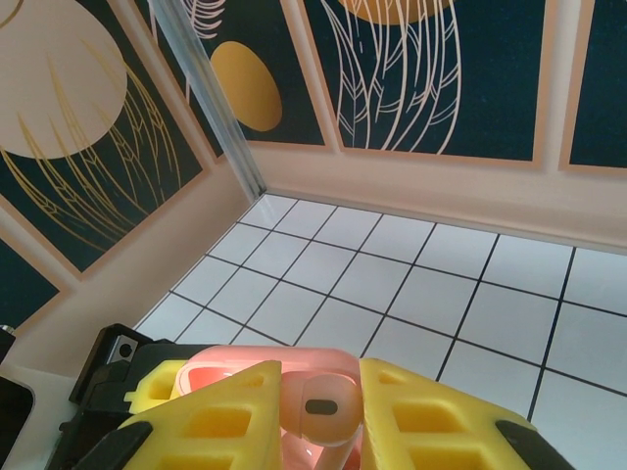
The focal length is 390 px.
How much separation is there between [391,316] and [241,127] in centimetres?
52.3

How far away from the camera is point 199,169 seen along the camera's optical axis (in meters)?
0.815

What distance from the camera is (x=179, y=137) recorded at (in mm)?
764

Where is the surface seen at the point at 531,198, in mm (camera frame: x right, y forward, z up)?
(319, 561, 60)

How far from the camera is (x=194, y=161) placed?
80.0 cm

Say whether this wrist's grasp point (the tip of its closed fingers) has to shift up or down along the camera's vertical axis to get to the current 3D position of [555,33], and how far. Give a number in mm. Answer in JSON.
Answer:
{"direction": "up", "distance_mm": 256}

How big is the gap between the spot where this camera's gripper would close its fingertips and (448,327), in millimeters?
457

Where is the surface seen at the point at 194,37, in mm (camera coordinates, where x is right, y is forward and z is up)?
(-220, 712, 374)

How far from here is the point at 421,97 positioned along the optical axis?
1.808 feet

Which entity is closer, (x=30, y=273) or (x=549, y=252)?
(x=549, y=252)

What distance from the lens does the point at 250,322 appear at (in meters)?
0.617

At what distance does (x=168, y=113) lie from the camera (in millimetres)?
733

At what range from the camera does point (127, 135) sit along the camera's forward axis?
0.684 m

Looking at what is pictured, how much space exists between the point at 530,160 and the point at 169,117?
62.3 centimetres

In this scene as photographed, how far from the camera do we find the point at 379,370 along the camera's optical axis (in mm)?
83

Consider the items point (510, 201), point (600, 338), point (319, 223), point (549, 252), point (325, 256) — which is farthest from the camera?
point (319, 223)

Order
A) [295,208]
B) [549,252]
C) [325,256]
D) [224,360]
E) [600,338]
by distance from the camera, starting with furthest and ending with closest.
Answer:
[295,208] → [325,256] → [549,252] → [600,338] → [224,360]

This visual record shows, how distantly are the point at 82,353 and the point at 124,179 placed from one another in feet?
1.054

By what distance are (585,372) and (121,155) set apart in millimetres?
749

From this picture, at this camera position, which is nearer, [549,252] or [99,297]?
[549,252]

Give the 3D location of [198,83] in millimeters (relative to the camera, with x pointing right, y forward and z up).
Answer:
(-226, 758, 306)

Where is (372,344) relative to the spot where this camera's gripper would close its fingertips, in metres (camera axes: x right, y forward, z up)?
(0.078, 0.430, -0.108)

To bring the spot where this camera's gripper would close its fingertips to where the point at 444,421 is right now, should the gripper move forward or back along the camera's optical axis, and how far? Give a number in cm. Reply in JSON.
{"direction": "back", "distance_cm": 2.3}

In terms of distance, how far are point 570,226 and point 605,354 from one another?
19.8cm

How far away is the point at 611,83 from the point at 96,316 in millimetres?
828

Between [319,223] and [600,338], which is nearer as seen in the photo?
[600,338]

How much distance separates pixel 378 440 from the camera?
2.33 inches
